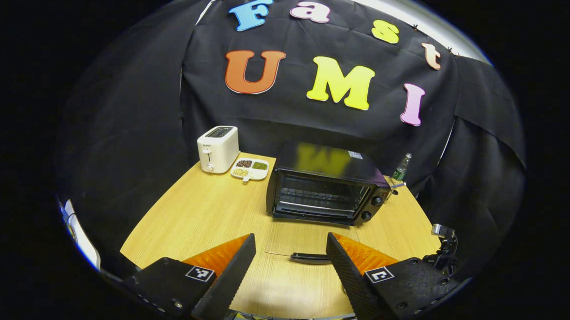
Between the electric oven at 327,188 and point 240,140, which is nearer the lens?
The electric oven at 327,188.

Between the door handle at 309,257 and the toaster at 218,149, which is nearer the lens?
The door handle.

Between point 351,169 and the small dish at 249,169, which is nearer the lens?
Point 351,169.

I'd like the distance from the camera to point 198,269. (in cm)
6.3 cm.

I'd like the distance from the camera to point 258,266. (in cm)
28.5 cm.

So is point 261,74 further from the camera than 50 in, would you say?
No.

